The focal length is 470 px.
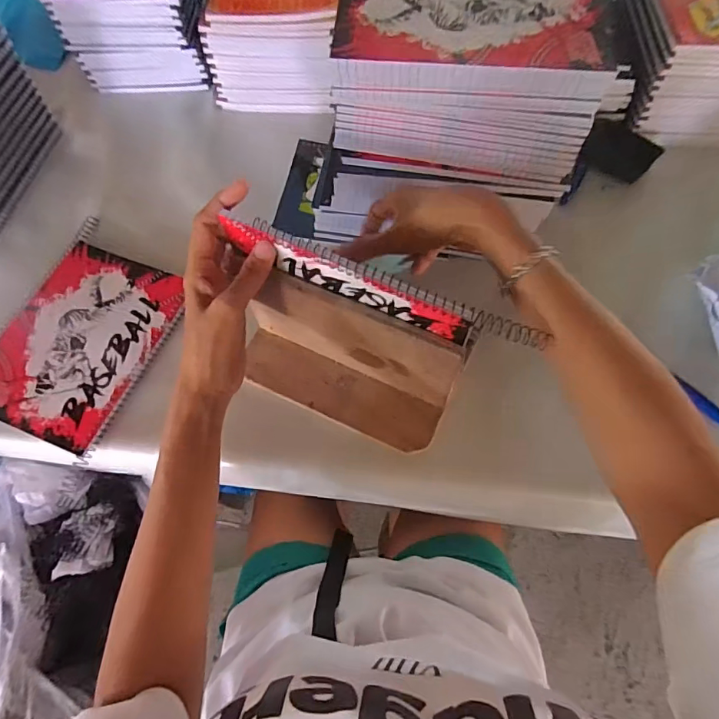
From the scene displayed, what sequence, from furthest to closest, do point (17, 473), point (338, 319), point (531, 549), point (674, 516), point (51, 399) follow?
point (531, 549) > point (17, 473) > point (51, 399) > point (338, 319) > point (674, 516)

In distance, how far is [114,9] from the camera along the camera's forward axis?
1.747 ft

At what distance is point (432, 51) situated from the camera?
0.328 meters

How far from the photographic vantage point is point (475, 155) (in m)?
0.392

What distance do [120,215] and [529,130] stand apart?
1.422ft

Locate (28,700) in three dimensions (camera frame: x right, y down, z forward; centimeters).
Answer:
(-29.5, 30.4, 42.0)

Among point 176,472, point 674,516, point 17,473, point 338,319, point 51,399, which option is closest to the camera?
point 674,516

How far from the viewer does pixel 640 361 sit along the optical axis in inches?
10.63

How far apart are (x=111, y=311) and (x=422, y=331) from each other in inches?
12.73

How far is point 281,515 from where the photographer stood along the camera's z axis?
62.4 centimetres

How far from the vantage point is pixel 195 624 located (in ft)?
1.097

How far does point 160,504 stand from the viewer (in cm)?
32.7

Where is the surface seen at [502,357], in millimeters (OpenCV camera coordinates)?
(143, -2, 468)

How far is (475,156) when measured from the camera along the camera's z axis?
392mm

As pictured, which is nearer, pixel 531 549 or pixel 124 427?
pixel 124 427

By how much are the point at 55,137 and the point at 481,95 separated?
0.525m

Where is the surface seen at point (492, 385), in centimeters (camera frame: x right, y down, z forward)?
(13.6, 2.6, 48.1)

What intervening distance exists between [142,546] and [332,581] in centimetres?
22.8

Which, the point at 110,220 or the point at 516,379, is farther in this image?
the point at 110,220

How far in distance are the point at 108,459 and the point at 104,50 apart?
495 millimetres

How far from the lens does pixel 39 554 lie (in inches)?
20.16

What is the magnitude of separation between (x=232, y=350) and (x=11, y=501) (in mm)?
344

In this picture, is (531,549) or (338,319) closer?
(338,319)
